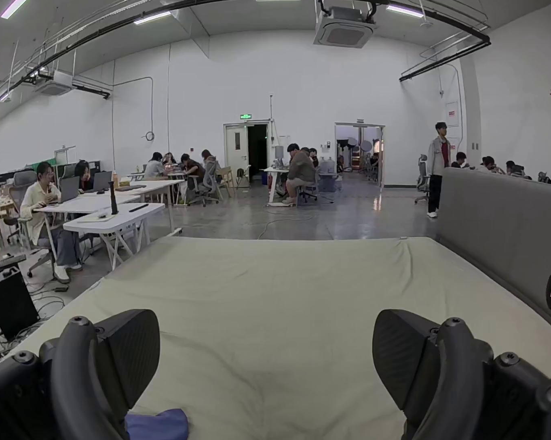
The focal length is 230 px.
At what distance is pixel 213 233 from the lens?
10.445ft

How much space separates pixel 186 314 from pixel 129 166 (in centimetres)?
845.2

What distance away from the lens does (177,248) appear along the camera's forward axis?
135.3cm

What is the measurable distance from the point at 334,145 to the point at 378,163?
1.676 metres

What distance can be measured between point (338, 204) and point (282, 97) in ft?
12.740

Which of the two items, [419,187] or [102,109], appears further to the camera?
[102,109]

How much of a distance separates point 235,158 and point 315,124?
277.2 cm

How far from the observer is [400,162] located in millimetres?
6818

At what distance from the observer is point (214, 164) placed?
4.719 m

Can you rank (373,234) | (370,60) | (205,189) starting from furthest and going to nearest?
(370,60), (205,189), (373,234)

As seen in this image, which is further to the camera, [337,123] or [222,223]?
[337,123]

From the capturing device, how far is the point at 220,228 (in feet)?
11.244

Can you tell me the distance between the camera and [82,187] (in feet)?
7.039

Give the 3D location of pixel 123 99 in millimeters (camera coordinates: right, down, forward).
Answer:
(-5545, -4386, 6424)

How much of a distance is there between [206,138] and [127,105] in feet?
11.567

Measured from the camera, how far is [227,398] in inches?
17.75

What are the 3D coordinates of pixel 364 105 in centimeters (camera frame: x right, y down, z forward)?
(285.5, -357.8, 636.6)

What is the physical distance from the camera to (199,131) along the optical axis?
6.787 meters

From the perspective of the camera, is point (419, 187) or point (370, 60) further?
point (370, 60)

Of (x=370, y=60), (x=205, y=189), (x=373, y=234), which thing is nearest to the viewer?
(x=373, y=234)

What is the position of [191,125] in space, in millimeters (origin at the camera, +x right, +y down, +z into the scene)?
(-2725, -3070, 6724)

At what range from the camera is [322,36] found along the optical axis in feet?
10.484

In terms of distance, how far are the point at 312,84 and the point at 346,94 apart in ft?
3.671
